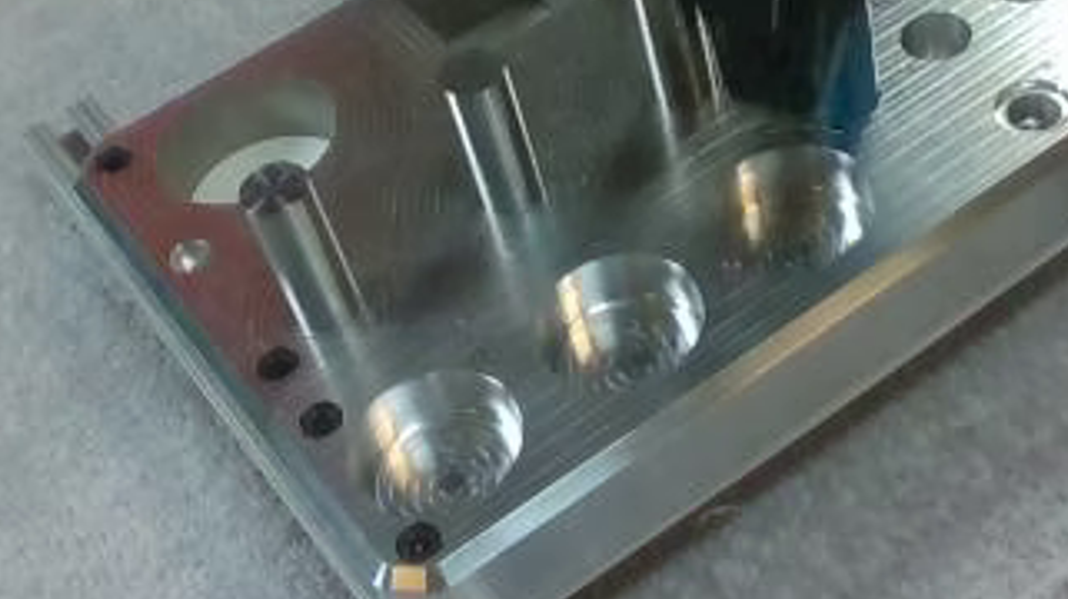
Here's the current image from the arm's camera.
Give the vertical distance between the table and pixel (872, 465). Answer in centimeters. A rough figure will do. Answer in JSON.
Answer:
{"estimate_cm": 0}
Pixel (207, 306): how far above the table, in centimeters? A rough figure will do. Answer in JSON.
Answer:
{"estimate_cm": 5}
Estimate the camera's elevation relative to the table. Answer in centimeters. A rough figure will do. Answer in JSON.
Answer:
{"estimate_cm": 41}
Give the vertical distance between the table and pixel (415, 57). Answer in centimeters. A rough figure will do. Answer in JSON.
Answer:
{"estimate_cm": 5}
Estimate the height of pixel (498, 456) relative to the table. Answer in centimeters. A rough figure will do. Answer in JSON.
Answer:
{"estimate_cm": 5}
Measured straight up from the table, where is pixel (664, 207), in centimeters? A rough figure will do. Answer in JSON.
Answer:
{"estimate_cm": 5}
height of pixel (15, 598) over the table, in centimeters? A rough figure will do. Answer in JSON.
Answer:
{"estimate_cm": 0}
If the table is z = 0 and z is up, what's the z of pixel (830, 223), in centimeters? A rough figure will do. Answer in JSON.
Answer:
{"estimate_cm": 6}
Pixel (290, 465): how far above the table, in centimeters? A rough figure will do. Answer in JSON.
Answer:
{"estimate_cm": 5}
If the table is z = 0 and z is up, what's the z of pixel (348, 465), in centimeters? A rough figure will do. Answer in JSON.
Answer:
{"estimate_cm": 5}
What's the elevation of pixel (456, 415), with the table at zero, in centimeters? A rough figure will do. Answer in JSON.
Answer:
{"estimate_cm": 5}
